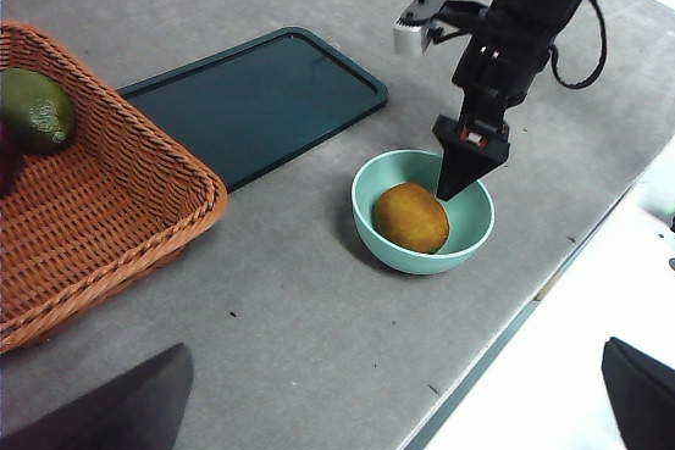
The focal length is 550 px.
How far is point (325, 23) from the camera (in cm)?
69.5
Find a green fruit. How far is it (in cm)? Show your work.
Location: (36, 109)
Endpoints: (38, 72), (38, 153)
Size in pixels = 153 - 72 = 81 px
Actual size: about 6.4 cm
Depth = focal length * actual size / size in pixels = 550 * 6.4 / 81 = 43.5 cm
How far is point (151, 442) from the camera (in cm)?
10.5
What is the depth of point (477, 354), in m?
0.433
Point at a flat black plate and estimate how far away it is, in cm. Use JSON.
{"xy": [250, 100], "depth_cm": 56.7}
